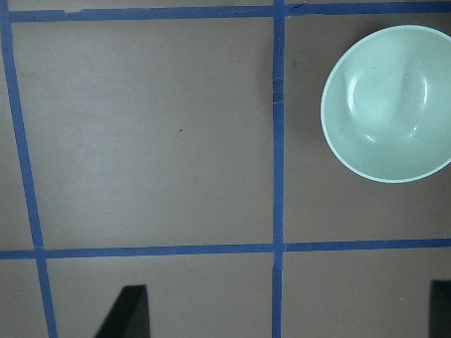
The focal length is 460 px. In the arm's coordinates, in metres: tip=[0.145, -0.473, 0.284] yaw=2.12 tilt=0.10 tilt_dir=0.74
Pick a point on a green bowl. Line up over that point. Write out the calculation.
Green bowl: pixel (401, 101)
Going straight down, the gripper lands at: (258, 123)
Error right in the picture ~ 0.135 m
Error up in the picture ~ 0.018 m
Picture right, in the arm's axes = (cos(yaw), sin(yaw)) = (cos(2.12), sin(2.12)) = (-0.522, 0.853)
Picture up, in the arm's axes = (-sin(yaw), cos(yaw)) = (-0.853, -0.522)
Move = error right * picture right + error up * picture up = 0.135 * (-0.522, 0.853) + 0.018 * (-0.853, -0.522) = (-0.086, 0.106) m
Target = tip + move = (0.145, -0.473) + (-0.086, 0.106) = (0.059, -0.367) m
Distance to move = sqrt((-0.086)**2 + 0.106**2) = 0.136 m
Lined up before moving (within 0.02 m)? 0.136 >= 0.02, so no
